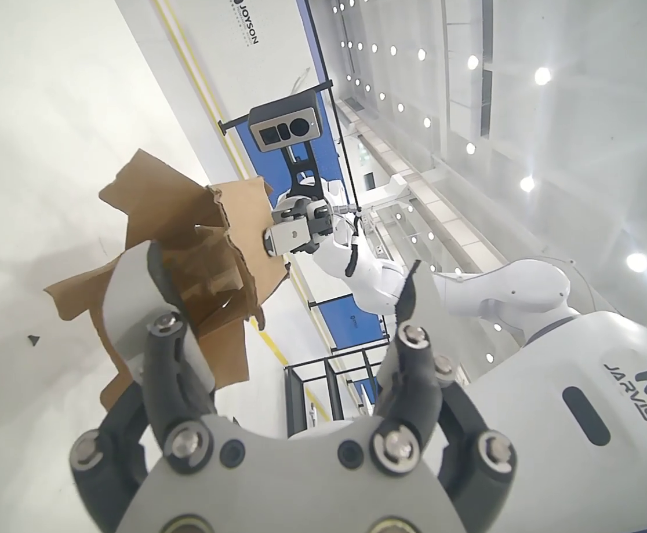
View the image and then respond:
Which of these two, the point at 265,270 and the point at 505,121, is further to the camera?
the point at 505,121

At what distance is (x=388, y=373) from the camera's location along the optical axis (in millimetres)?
83

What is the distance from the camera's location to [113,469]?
6.0cm

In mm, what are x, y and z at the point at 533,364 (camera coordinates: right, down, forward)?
(294, 137, 406)

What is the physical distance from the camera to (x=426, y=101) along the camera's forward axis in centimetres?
582.0

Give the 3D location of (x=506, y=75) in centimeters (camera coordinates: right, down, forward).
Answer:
(272.4, -282.8, 408.6)

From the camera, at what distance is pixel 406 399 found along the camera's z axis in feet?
0.233

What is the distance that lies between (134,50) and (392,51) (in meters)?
7.355

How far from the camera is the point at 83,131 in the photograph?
24.7 cm

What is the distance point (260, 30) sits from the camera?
2.220m

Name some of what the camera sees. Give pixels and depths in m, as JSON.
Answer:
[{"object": "carton", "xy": [202, 249], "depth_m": 0.155}]

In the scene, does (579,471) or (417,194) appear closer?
(579,471)

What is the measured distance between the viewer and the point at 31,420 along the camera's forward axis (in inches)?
5.64

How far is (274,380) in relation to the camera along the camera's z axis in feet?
7.299

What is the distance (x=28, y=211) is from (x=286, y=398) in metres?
2.479

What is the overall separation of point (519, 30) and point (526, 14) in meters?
0.206

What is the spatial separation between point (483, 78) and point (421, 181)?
243.5 cm

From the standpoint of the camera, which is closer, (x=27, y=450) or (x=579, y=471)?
(x=27, y=450)
